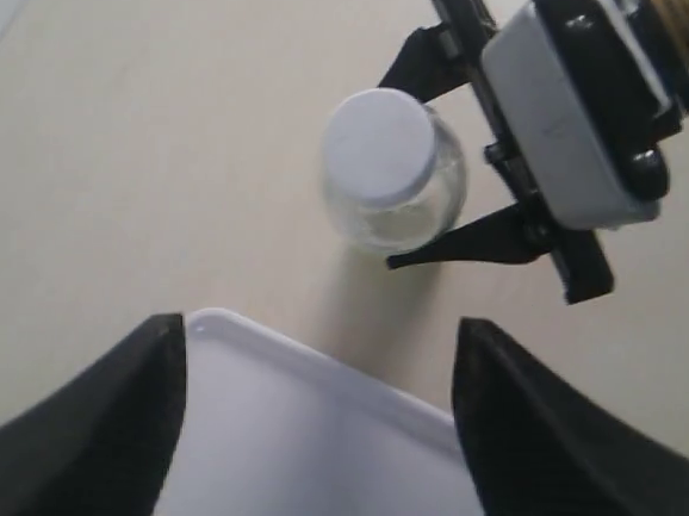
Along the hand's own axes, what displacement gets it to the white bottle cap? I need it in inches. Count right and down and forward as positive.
[1, -1, 3]
